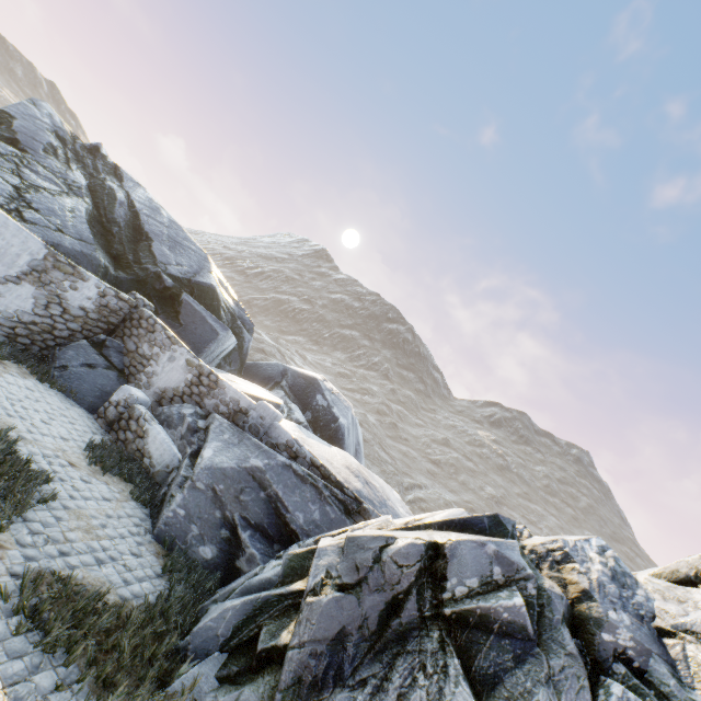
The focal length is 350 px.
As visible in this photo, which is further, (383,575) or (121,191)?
(121,191)

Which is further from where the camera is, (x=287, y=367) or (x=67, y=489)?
(x=287, y=367)

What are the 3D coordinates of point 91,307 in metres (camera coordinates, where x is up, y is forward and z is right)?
(1.33, 10.74, -7.94)

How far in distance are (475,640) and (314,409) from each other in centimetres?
1563

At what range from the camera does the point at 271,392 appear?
1769 centimetres

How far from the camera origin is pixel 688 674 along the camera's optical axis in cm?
380

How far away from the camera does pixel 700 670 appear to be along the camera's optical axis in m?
3.77

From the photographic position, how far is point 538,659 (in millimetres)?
3957

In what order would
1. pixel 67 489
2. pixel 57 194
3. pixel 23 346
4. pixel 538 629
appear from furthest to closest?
pixel 57 194
pixel 23 346
pixel 67 489
pixel 538 629

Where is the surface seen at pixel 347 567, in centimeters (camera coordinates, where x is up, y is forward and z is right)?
(-306, 493, -4)

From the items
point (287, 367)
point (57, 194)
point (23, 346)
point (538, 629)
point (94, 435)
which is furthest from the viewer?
point (287, 367)

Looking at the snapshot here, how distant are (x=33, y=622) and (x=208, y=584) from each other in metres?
3.01

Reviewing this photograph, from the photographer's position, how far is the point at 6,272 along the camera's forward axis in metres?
8.74

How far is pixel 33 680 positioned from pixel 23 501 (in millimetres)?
2644

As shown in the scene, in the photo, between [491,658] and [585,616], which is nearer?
[491,658]

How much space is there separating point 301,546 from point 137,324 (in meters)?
9.09

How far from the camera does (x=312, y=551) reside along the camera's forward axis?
6.16 metres

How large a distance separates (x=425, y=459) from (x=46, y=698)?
2107 inches

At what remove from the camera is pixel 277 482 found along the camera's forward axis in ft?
26.6

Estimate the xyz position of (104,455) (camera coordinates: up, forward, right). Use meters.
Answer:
(-2.39, 8.01, -5.62)

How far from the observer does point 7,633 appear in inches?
153

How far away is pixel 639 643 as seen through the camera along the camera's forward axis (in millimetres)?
4074

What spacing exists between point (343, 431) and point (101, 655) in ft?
47.2
